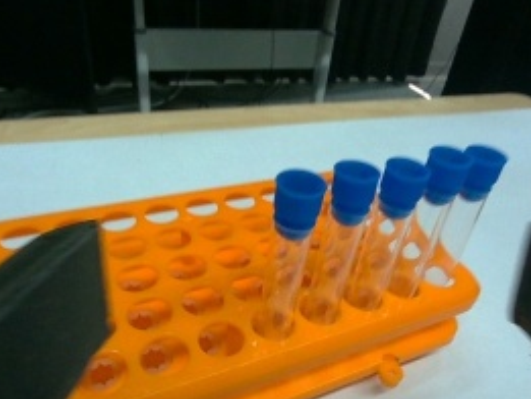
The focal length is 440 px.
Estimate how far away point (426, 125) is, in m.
0.507
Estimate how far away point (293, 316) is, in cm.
18.3
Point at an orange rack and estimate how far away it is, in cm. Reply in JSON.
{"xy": [188, 377], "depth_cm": 15.8}
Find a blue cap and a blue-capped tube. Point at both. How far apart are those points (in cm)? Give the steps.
Blue cap: at (300, 192), depth ~ 15.2 cm
Blue-capped tube: at (357, 176), depth ~ 15.5 cm
Offset across the image ~ 2.1 cm
Depth offset = 15.5 - 15.2 = 0.3 cm
Distance = sqrt(offset across the image**2 + depth offset**2) = sqrt(2.1**2 + 0.3**2) = 2.1 cm
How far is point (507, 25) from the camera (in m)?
1.301
